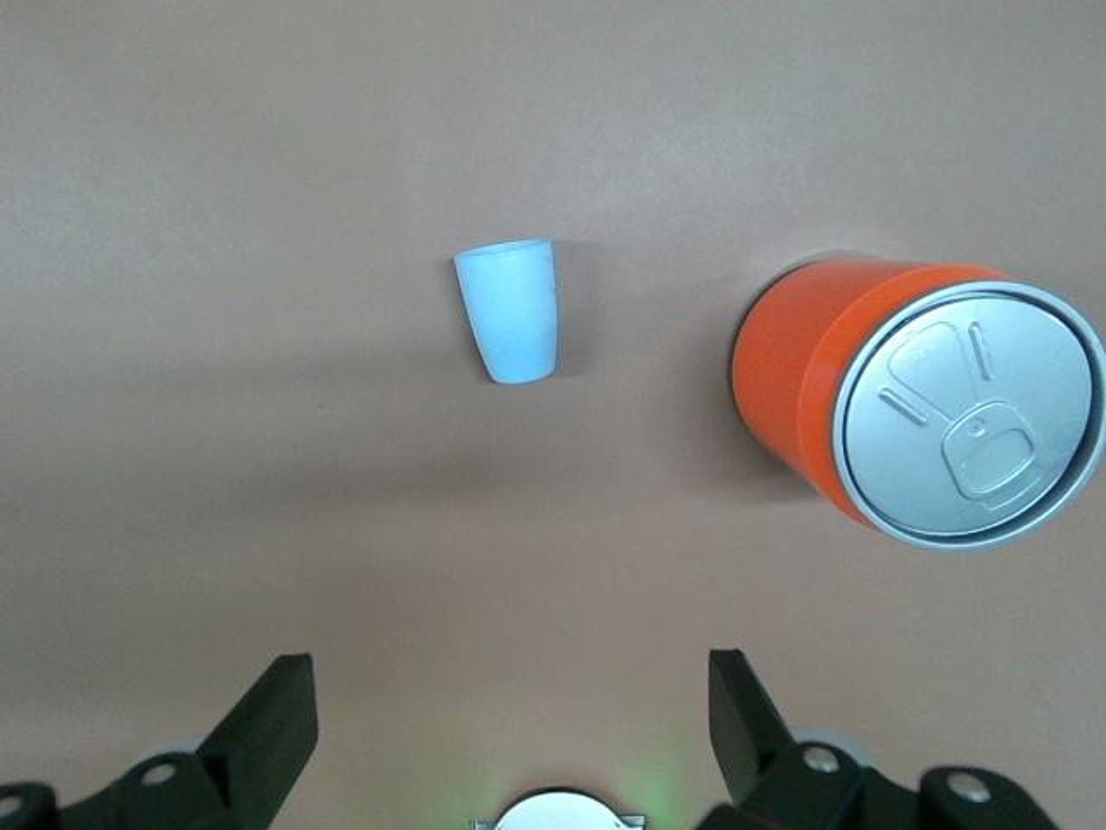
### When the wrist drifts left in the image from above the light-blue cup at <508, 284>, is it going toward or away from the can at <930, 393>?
Away from

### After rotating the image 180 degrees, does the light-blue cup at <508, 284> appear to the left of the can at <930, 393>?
No

